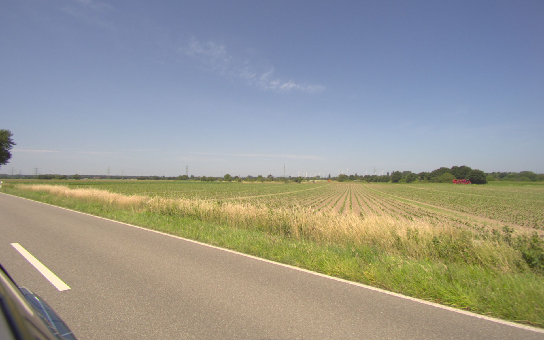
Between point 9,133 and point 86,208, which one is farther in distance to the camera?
point 9,133

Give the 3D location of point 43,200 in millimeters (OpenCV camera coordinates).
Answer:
(-13963, 1916, 17585)

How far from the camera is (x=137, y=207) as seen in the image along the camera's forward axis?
1392cm

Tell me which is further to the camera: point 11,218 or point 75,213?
point 75,213

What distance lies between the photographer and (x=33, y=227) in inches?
333

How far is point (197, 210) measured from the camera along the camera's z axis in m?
10.7

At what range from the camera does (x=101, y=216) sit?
11.3 m

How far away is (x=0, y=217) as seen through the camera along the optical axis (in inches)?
417

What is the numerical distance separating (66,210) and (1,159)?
64.0 m

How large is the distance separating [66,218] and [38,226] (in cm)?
210

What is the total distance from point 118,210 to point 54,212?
104 inches

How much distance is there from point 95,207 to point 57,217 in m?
2.83

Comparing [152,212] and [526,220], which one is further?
[526,220]

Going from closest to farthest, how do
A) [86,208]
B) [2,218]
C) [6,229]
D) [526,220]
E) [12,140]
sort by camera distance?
[6,229] → [2,218] → [86,208] → [526,220] → [12,140]

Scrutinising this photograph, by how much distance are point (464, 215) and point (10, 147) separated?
82522mm

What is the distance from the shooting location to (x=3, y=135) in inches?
2439

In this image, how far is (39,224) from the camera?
9047mm

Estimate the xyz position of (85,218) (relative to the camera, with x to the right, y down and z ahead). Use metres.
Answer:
(-6.88, 1.80, 10.68)

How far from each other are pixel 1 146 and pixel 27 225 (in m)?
69.3

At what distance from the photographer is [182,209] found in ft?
35.3

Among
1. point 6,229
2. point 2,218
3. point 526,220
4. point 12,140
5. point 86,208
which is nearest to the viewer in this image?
point 6,229

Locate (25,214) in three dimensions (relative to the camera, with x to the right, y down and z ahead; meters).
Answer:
(-9.67, 1.79, 11.31)

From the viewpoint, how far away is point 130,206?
1345 centimetres
